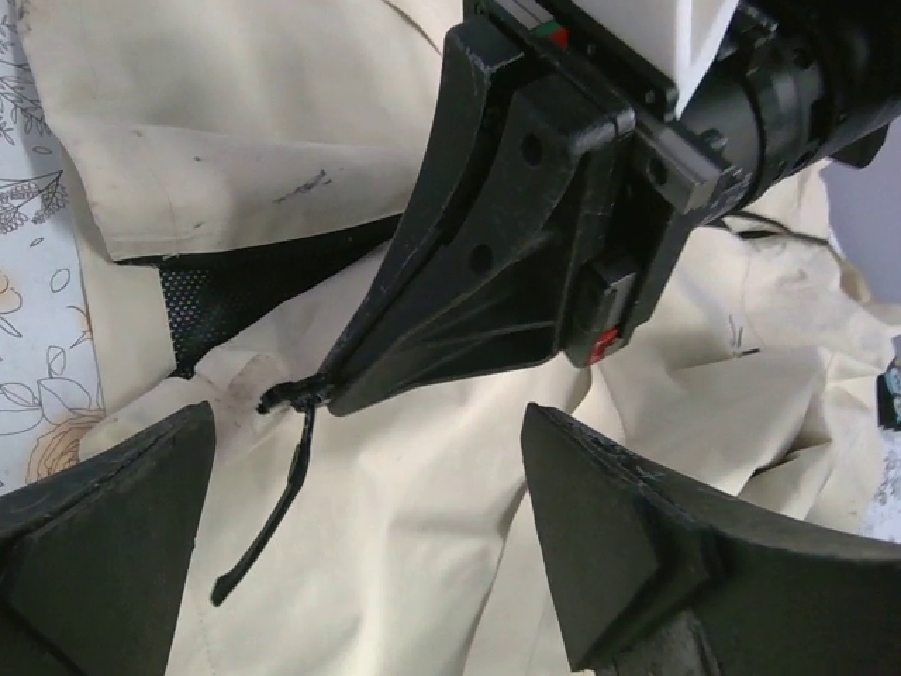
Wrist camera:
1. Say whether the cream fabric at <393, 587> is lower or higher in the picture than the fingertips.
Lower.
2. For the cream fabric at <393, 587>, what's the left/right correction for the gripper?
Right: 0.008 meters.
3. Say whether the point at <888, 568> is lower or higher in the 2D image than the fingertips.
Lower.
